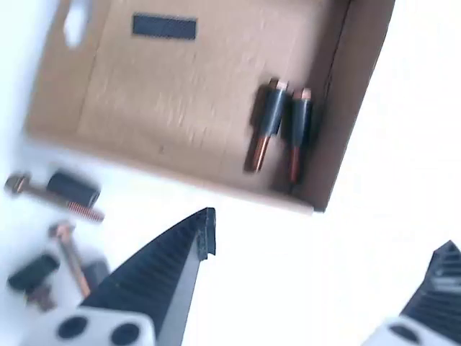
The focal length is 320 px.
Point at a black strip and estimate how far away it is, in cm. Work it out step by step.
Location: (164, 27)
Edges: (132, 24), (196, 30)
Span in pixels = √((196 − 132)² + (30 − 24)²) = 64 px
True span ≈ 4.9 cm
Distance = focal length × true span / span in pixels = 320 × 4.9 / 64 = 24.5 cm
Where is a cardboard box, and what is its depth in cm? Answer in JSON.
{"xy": [338, 108], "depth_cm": 23.5}
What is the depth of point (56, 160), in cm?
25.7
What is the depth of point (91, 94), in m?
0.25
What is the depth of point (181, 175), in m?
0.20
